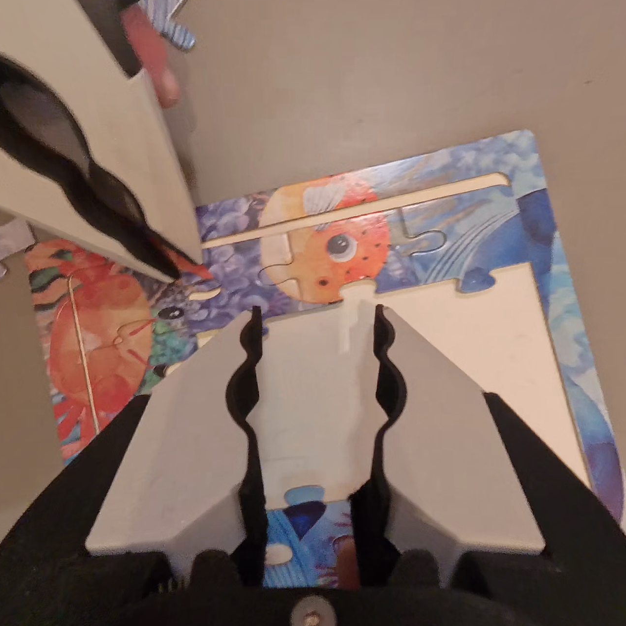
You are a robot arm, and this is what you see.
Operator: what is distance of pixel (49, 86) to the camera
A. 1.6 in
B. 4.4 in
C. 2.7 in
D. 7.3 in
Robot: B
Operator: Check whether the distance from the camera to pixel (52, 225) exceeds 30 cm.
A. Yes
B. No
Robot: B
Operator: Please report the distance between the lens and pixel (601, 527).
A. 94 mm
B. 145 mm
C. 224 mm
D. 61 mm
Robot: D
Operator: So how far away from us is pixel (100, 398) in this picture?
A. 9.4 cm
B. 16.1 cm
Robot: B
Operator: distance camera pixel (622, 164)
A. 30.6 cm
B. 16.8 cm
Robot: B
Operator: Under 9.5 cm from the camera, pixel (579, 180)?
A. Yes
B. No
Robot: B
